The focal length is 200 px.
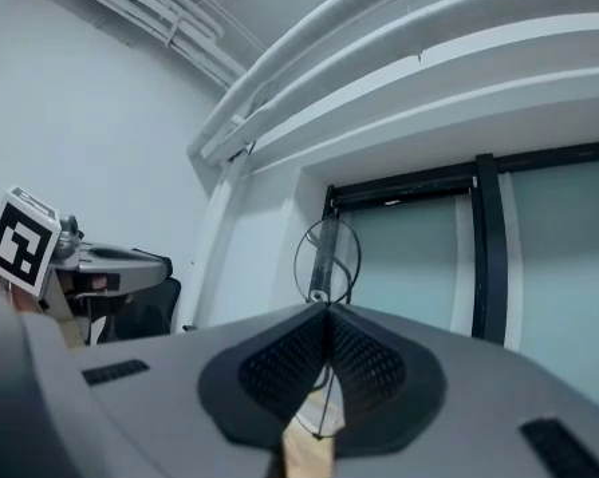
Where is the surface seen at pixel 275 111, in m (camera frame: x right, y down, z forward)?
(-0.153, -0.684, 0.979)

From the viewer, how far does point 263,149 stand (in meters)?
1.45

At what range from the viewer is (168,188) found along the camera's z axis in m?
1.61

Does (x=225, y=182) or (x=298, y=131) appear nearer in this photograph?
(x=298, y=131)

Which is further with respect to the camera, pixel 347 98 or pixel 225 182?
pixel 225 182

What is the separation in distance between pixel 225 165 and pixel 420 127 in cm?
149.1

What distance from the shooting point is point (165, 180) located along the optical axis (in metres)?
1.59

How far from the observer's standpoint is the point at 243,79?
0.83 meters

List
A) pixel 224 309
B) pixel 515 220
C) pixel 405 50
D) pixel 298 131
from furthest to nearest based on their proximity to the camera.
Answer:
pixel 224 309 → pixel 298 131 → pixel 515 220 → pixel 405 50

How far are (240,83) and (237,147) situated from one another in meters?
0.57

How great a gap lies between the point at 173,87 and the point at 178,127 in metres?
0.43

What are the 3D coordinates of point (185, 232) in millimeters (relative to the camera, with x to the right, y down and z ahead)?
(-998, -37, 1715)

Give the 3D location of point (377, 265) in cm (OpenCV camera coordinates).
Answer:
(40.7, 15.1, 102.7)

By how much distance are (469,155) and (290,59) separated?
91.9cm

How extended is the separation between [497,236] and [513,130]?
1.411 feet

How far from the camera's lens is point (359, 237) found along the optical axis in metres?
1.16

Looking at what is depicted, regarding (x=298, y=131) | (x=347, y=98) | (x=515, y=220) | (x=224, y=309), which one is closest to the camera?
(x=515, y=220)

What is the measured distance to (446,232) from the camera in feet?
2.58

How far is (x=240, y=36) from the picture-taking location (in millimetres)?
1439

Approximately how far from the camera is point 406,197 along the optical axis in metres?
0.91

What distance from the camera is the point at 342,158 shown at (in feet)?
3.18

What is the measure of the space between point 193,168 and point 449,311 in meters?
2.15
